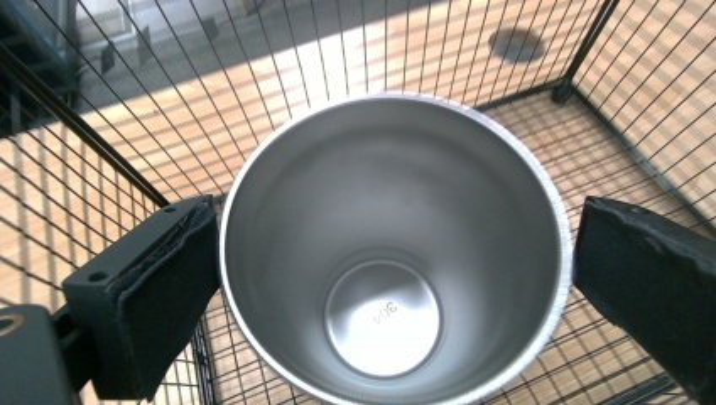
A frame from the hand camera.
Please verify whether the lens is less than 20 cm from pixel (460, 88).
no
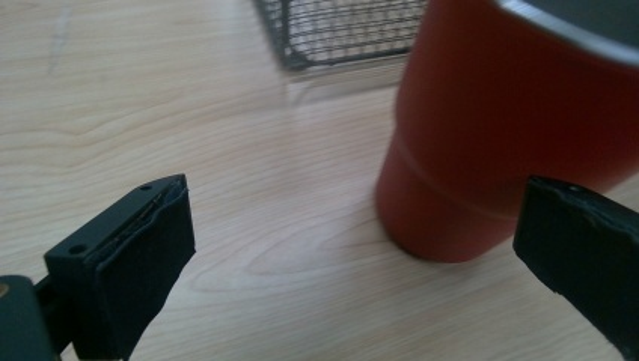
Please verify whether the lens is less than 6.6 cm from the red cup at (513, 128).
no
